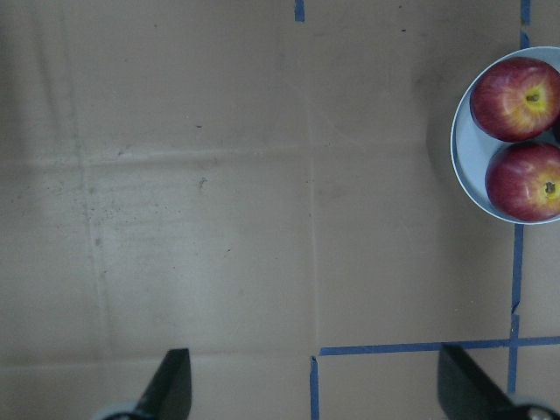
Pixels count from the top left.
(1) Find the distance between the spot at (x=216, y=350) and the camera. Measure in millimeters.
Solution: 481 millimeters
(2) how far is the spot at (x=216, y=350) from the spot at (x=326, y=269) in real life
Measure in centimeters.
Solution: 16 centimeters
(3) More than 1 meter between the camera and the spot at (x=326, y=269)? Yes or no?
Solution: No
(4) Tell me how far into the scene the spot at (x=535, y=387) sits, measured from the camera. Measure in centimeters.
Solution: 49 centimeters
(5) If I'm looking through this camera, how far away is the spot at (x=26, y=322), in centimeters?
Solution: 47 centimeters
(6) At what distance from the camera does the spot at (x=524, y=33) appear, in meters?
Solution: 0.42 meters
